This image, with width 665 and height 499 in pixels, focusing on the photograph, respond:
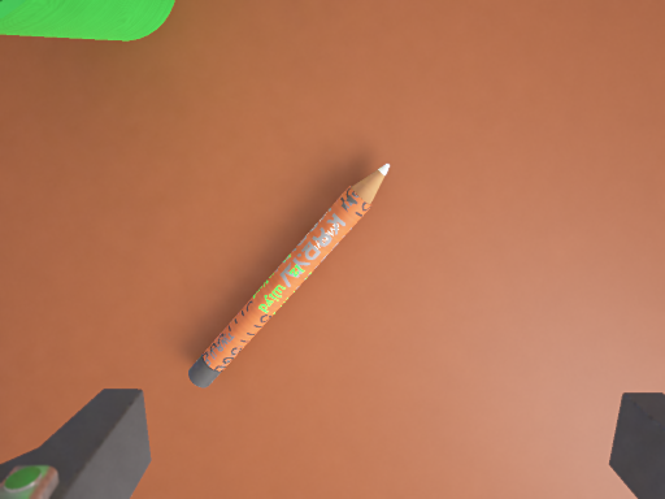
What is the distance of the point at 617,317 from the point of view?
8.47 inches

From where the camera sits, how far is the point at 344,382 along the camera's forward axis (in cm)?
23.5

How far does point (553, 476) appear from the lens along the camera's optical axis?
0.805 ft

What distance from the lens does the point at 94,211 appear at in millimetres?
214

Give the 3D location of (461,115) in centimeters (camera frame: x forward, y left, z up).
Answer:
(19.1, -5.7, 5.9)

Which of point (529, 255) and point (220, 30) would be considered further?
point (529, 255)

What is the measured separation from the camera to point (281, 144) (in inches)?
7.86

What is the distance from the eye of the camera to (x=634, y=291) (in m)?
0.211

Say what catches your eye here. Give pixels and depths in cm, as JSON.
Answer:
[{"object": "marker", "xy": [287, 278], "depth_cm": 20.4}]

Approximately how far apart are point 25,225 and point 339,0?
0.187 m

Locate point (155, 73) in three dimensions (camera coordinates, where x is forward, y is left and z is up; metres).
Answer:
(0.194, 0.079, 0.079)

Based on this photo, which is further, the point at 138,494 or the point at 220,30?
the point at 138,494

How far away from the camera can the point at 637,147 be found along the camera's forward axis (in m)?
0.191

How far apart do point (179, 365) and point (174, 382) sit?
1.2cm

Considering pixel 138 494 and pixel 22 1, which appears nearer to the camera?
pixel 22 1

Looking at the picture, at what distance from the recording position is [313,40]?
18.6 centimetres

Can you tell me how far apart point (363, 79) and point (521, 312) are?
137 millimetres

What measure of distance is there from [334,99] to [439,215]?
0.072m
